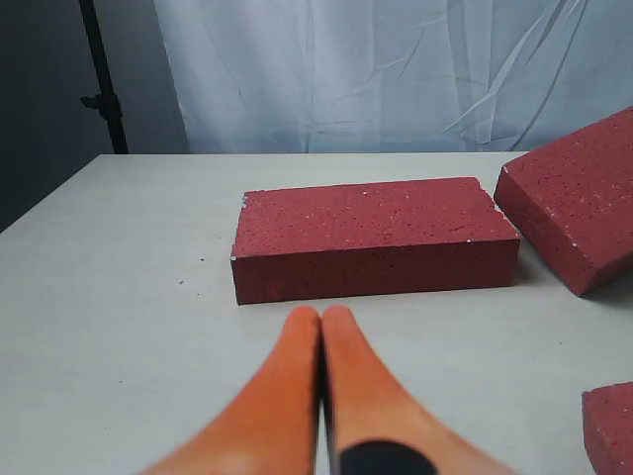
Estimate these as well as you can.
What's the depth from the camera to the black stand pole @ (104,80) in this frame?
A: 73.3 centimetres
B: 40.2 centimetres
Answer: A: 73.3 centimetres
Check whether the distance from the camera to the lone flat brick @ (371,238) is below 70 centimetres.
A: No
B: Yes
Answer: B: Yes
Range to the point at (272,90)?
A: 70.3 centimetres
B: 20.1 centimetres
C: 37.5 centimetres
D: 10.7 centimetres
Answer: A: 70.3 centimetres
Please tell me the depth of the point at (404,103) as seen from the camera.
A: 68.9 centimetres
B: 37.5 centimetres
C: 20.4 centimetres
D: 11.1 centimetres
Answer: A: 68.9 centimetres
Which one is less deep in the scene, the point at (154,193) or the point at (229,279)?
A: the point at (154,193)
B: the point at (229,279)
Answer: B: the point at (229,279)
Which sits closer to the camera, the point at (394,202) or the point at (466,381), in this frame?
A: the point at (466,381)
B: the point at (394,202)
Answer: A: the point at (466,381)
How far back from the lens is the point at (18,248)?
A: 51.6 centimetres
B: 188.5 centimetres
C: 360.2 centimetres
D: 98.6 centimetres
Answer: A: 51.6 centimetres
